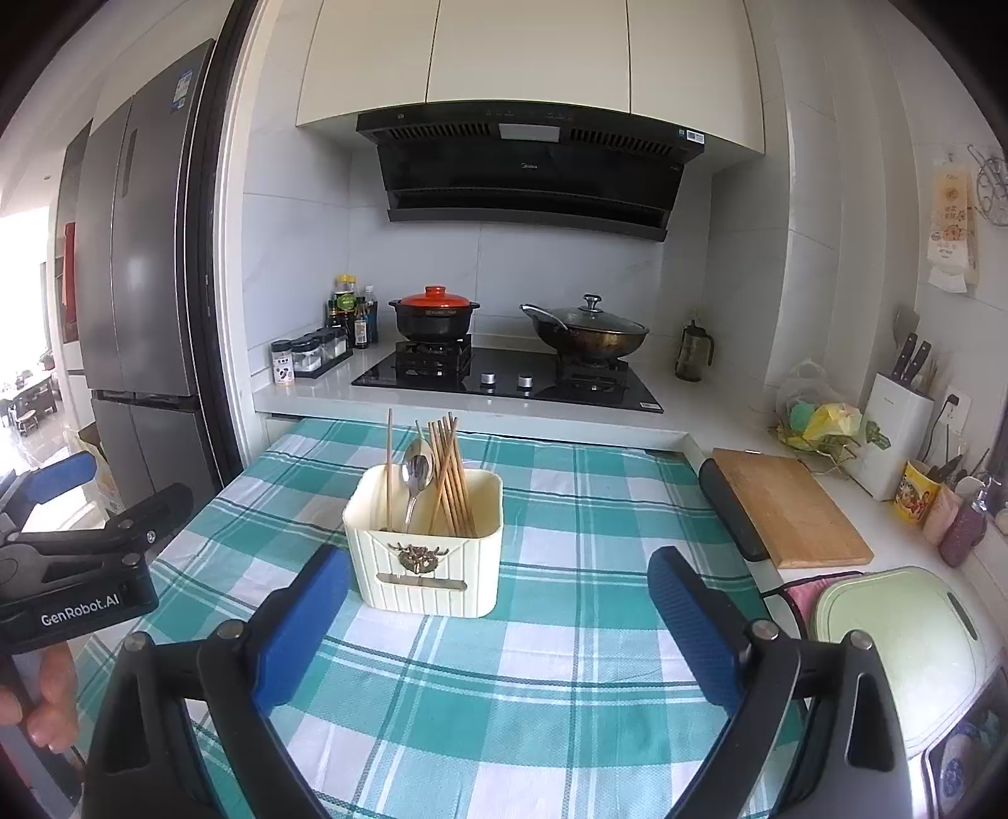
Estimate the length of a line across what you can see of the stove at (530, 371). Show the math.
Actual size ≈ 74.2 cm
Edge pixels: (384, 358), (642, 381)
Apparent size = sqrt((642 - 384)^2 + (381 - 358)^2) = 259 px
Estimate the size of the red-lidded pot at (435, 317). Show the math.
Actual size ≈ 20.0 cm
Edge pixels: (396, 314), (471, 314)
Apparent size = 471 - 396 = 75 px
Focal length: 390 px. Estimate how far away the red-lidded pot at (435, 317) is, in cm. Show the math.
Depth = focal length * actual size / apparent size = 390 * 20.0 / 75 = 104.0 cm
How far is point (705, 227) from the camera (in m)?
1.042
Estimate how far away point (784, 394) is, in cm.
72.9
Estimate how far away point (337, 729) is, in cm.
25.7
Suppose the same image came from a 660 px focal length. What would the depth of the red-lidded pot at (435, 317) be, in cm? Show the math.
Depth = focal length * actual size / apparent size = 660 * 20.0 / 75 = 176.0 cm
